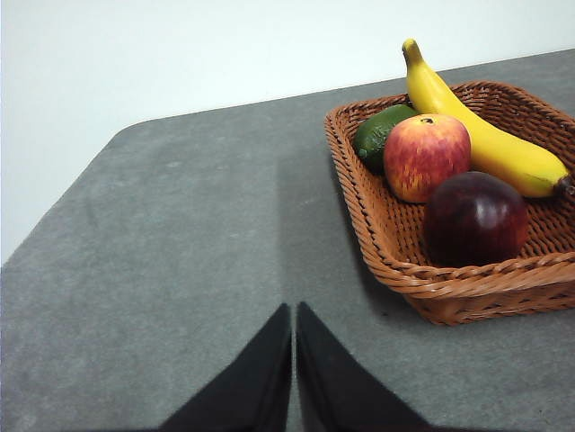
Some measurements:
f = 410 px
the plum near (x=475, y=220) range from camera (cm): 24.7
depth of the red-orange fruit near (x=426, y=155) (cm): 31.4
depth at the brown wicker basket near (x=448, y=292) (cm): 20.2
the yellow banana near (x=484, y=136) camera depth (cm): 35.4
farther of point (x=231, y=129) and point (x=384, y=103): point (x=231, y=129)
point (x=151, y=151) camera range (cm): 58.9
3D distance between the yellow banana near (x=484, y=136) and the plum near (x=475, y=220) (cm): 14.0
